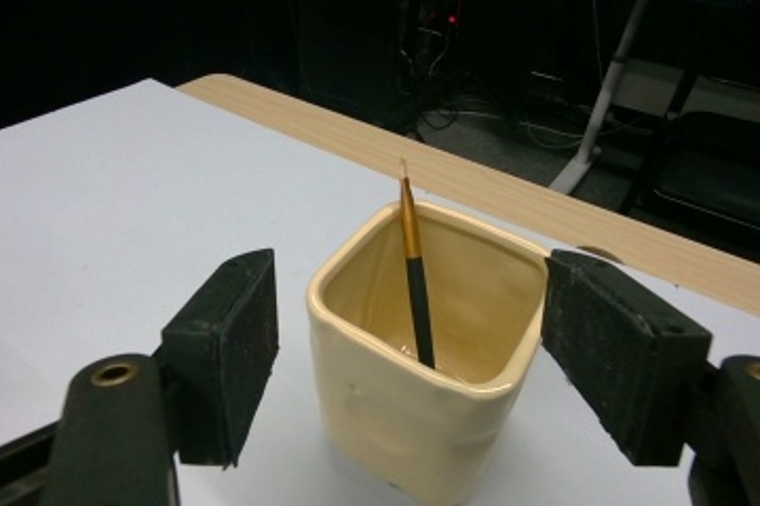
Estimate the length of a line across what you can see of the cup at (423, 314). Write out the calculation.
Real size ~ 12.3 cm
Edges: (361, 463), (466, 215)
Size in pixels = sqrt((466 - 361)**2 + (463 - 215)**2) = 269 px
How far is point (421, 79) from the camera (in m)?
1.865
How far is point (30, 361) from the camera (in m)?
0.270
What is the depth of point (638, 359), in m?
0.068
